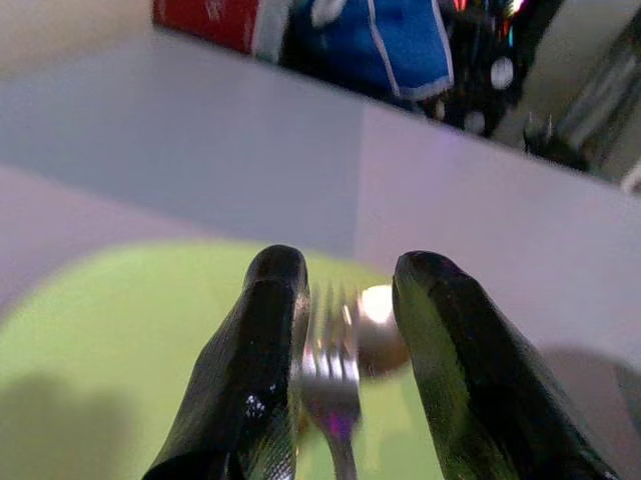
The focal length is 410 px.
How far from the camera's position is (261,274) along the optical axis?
0.283 feet

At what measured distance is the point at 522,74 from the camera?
0.888 m

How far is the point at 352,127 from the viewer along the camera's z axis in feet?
1.558

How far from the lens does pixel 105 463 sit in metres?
0.131

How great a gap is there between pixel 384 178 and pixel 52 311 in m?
0.294

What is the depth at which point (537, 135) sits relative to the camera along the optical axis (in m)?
0.806

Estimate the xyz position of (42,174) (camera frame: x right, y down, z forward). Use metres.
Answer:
(-0.167, -0.036, 0.244)

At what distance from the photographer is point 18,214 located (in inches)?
8.35

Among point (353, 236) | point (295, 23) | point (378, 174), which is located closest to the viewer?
point (353, 236)

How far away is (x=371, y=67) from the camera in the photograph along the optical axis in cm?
68.0

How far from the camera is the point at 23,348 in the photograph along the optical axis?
0.145m

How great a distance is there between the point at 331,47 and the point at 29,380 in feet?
2.118

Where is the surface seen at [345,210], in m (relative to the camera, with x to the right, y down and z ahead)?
(0.019, -0.019, 0.318)

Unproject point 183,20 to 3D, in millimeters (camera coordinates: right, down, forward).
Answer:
(-207, -325, 613)

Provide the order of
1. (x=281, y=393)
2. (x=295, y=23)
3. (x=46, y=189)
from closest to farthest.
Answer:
(x=281, y=393)
(x=46, y=189)
(x=295, y=23)

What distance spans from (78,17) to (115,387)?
0.468 metres

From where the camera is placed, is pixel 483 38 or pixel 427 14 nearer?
pixel 427 14

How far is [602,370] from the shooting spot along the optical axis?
0.825ft

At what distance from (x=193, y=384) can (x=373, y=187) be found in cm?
31.6

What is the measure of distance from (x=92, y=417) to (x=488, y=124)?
3.212 feet

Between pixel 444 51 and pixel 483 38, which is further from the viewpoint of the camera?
pixel 483 38

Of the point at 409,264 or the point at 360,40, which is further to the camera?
the point at 360,40

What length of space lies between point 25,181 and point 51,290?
0.109 metres
